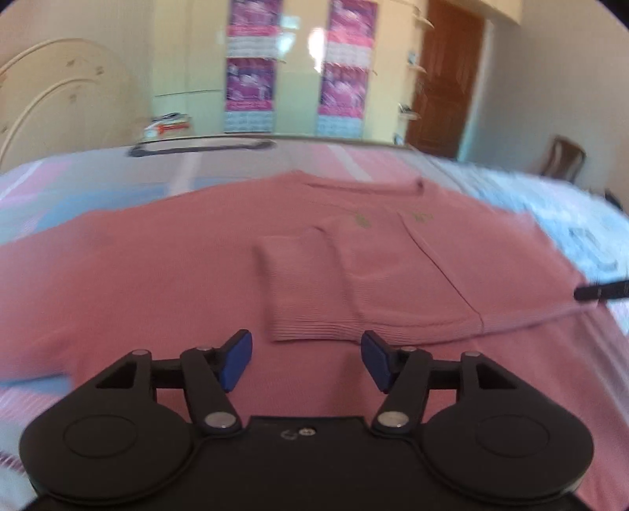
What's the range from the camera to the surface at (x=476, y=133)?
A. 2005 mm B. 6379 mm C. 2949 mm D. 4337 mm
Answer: C
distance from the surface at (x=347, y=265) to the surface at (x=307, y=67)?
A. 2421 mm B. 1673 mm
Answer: A
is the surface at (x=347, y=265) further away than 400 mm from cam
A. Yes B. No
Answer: B
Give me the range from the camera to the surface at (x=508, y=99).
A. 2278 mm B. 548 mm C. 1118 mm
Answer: A
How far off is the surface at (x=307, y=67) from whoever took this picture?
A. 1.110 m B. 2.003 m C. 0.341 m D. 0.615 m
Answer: B
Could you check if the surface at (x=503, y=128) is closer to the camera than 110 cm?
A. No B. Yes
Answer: A
